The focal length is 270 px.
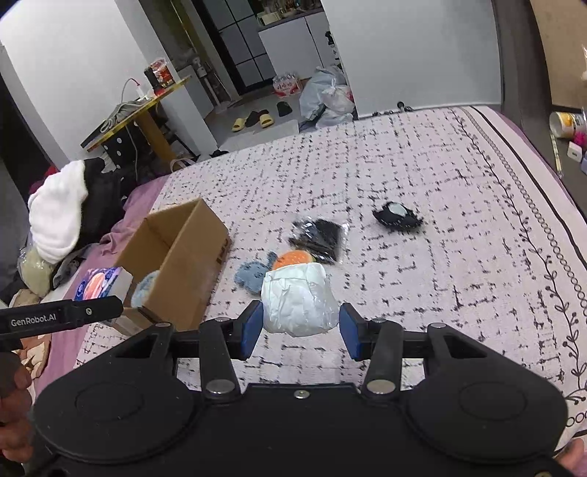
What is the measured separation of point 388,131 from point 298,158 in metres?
0.198

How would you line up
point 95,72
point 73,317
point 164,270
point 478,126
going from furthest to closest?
point 95,72 → point 478,126 → point 164,270 → point 73,317

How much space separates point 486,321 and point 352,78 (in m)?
1.442

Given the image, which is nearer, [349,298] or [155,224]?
[349,298]

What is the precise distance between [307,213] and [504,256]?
0.976 ft

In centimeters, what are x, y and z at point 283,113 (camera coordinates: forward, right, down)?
(204.0, -14.6, -103.6)

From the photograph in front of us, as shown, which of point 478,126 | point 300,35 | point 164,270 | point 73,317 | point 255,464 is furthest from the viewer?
point 300,35

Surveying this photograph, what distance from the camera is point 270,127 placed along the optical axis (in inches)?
75.69

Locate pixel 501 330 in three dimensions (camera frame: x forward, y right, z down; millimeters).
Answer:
(209, 199, 88)

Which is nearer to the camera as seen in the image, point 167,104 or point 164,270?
point 164,270

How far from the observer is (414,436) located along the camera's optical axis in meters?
0.039

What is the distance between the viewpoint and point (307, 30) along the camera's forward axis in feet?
6.457

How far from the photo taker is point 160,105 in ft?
4.644

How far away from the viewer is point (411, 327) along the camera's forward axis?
25.4 centimetres

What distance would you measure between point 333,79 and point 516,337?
5.352ft

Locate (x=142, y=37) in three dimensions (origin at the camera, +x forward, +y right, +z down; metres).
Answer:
(1.193, -1.051, -1.355)

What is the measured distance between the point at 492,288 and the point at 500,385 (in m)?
0.254

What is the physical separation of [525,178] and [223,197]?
57.8 cm

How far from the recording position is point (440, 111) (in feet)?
1.663

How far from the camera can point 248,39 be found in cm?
248.6

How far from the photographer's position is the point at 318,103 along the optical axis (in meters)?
1.558

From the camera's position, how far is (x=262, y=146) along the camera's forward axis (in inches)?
26.15
